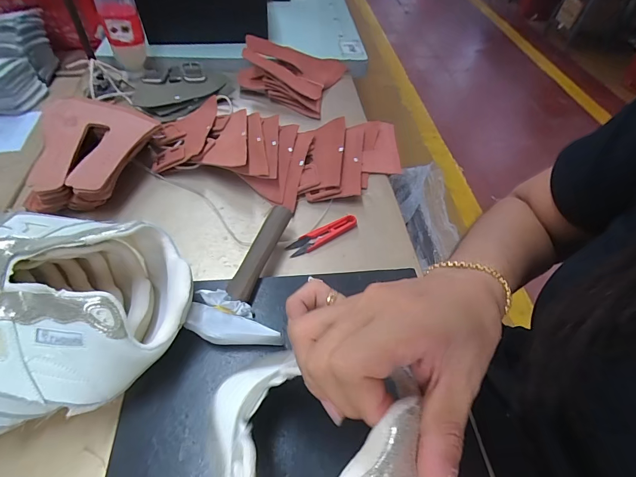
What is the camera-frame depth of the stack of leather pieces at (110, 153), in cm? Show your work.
Edge pixels: (42, 128), (160, 128)
Actual size across the view ≈ 16.4 cm
Size in the image = 160 - 42 = 118 px
Focal length ≈ 340 px
Distance = focal length * actual size / size in the image = 340 * 16.4 / 118 = 47.3 cm
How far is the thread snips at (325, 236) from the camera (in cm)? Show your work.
Edge pixels: (287, 250), (355, 216)
Actual size across the view ≈ 10.1 cm
Size in the image = sqrt((355 - 287)^2 + (250 - 216)^2) = 76 px
Distance = focal length * actual size / size in the image = 340 * 10.1 / 76 = 45.2 cm
